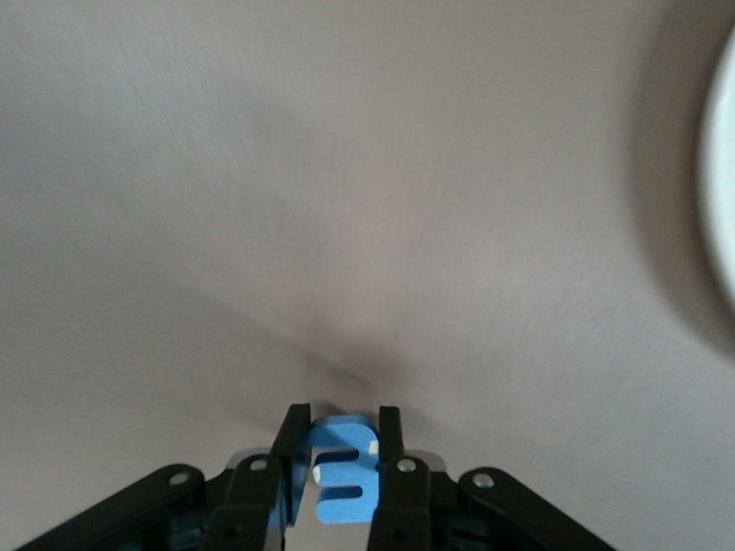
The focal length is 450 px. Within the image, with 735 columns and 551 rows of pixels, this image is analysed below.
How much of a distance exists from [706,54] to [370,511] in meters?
0.20

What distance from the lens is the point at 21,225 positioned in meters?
0.16

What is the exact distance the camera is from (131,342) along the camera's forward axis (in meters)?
0.17

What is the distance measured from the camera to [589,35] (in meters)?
0.16

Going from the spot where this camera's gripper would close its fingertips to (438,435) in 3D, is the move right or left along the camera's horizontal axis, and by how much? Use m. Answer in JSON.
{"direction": "right", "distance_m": 0.036}

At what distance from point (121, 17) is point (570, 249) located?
0.599ft

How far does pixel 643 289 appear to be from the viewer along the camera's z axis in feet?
0.55

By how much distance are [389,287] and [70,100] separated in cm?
13.4

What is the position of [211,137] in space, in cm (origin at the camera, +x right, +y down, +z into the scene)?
(-5.8, -5.2, 16.1)

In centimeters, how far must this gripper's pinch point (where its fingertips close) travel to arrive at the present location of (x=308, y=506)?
3.3

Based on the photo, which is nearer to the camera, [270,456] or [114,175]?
[270,456]

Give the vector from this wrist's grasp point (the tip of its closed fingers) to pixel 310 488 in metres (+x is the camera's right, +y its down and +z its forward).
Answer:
(-0.013, 0.020, 0.010)

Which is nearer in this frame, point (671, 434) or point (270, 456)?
point (270, 456)

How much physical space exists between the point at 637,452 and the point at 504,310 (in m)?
0.08

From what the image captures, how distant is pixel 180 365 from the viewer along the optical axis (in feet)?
0.56

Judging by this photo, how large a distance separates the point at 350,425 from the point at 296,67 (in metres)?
0.13

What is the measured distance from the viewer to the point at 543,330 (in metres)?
0.17

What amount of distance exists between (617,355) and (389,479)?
0.358 ft

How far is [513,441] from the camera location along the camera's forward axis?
0.17m

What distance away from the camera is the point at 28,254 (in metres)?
0.17

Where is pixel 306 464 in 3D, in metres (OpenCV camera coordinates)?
(-0.022, 0.063, 0.152)

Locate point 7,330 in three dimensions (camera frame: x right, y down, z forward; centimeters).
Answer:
(-13.8, 1.9, 16.8)

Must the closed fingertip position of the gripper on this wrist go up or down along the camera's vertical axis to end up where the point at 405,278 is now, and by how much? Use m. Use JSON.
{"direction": "up", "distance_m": 0.063}

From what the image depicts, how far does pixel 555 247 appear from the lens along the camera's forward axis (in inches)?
6.52
